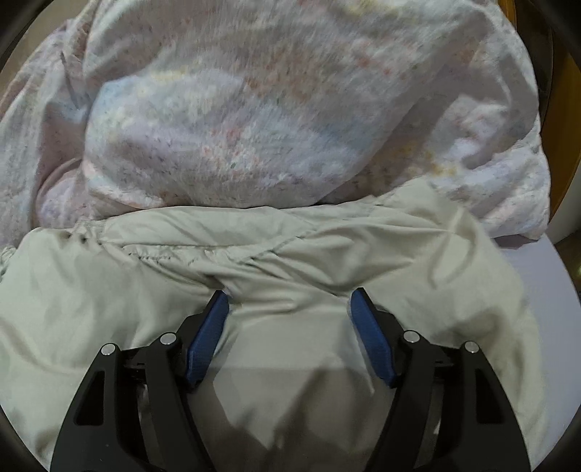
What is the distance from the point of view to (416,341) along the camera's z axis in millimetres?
67

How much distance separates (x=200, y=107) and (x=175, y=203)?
0.226 feet

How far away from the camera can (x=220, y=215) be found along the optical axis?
0.417 ft

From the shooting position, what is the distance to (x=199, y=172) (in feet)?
0.42

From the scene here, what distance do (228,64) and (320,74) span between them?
0.189 ft

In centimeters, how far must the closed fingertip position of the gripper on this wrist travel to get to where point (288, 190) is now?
6.5

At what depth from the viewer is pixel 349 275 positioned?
0.11 meters

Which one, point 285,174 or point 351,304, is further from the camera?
point 285,174

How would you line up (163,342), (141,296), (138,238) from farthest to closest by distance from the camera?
(138,238)
(141,296)
(163,342)

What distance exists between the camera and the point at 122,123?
110mm

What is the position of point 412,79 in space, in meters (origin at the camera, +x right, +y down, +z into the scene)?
(0.071, -0.090, 0.091)

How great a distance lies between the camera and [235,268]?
11.2 cm

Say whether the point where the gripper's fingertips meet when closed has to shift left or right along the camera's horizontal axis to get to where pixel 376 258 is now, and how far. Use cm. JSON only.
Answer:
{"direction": "right", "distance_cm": 4.5}

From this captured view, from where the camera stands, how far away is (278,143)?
0.412ft

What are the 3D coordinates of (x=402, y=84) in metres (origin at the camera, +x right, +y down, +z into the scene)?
(0.064, -0.086, 0.094)

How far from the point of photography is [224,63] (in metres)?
0.10

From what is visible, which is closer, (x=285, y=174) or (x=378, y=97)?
(x=378, y=97)

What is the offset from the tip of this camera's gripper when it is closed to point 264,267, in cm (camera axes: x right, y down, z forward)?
(-1.4, -2.1, -1.7)

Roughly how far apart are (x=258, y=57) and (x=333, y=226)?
0.353ft

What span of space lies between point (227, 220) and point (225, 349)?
0.231 ft

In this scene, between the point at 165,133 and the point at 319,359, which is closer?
the point at 319,359

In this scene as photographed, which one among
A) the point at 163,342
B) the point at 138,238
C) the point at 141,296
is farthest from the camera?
the point at 138,238

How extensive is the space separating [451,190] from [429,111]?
6.0cm

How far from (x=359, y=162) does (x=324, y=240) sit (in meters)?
0.06

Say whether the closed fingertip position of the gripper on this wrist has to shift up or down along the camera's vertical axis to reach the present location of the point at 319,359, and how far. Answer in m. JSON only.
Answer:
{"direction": "down", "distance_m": 0.019}

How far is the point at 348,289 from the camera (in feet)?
0.38

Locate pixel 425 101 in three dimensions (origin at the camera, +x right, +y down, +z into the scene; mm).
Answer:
(91, -91, 111)
